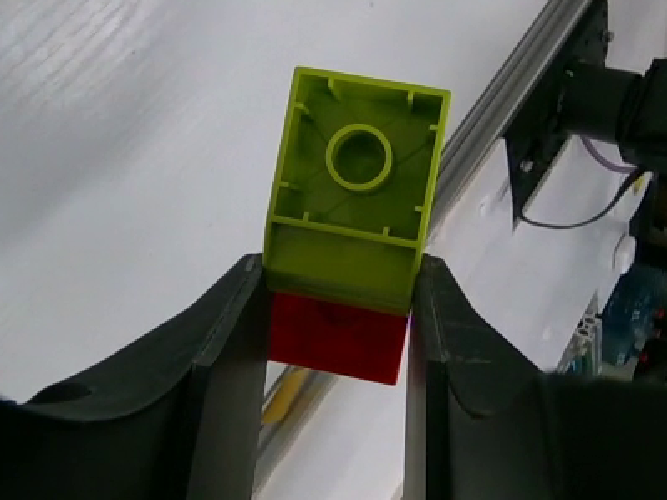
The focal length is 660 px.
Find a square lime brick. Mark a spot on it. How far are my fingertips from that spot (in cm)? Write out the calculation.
Where the fingertips would meet: at (324, 275), depth ≈ 14.9 cm
Square lime brick: at (363, 137), depth ≈ 13.6 cm
Ahead = object depth - fingertip depth = 13.6 - 14.9 = -1.3 cm
Right of the fingertips ≈ 0.9 cm
Down from the fingertips ≈ -3.0 cm
Distance = √(ahead² + right² + down²) = √((-1.3)² + 0.9² + (-3.0)²) = 3.4 cm
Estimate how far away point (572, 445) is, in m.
0.032
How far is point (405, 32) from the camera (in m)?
0.375
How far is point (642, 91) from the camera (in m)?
0.521
